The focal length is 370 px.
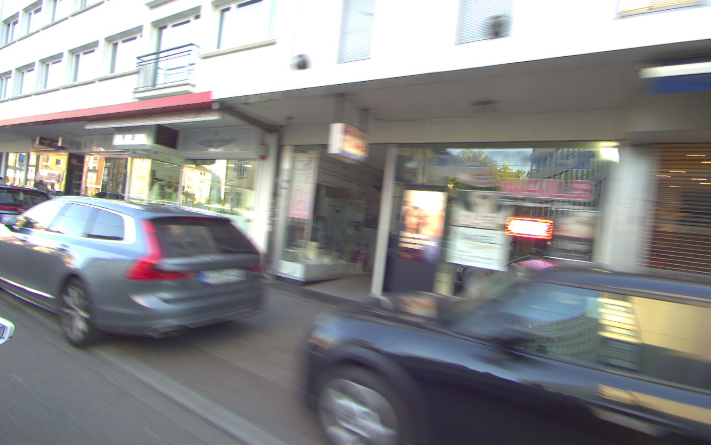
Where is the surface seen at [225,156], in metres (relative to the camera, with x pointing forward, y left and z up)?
(9.02, 3.26, 1.79)

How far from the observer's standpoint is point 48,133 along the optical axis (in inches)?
530

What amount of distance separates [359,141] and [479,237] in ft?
8.16

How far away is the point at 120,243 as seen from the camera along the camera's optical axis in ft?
11.9

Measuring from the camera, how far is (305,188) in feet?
26.0

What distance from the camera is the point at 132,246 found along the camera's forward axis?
11.6ft

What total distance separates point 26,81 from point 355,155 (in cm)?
2054

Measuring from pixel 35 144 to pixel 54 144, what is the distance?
280 centimetres

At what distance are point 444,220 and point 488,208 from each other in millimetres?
730

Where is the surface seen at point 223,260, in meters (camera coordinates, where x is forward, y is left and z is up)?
(3.83, 1.40, -0.28)

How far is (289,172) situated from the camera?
808 cm

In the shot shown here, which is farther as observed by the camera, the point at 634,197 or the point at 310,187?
the point at 310,187

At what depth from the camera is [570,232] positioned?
17.4 ft

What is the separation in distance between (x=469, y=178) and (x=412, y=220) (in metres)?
1.23

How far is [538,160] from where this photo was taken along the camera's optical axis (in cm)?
545

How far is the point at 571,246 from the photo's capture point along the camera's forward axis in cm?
529

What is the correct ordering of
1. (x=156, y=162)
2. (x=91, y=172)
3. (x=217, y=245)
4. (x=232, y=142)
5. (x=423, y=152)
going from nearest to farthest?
(x=217, y=245), (x=423, y=152), (x=232, y=142), (x=156, y=162), (x=91, y=172)

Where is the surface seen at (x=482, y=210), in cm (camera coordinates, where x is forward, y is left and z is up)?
(597, -205, 34)

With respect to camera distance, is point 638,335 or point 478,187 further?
point 478,187

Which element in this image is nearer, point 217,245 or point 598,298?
point 598,298

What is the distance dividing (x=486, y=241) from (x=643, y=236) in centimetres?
200

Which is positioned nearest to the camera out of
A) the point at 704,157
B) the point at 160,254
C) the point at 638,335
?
the point at 638,335

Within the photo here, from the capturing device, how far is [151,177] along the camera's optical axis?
11513mm
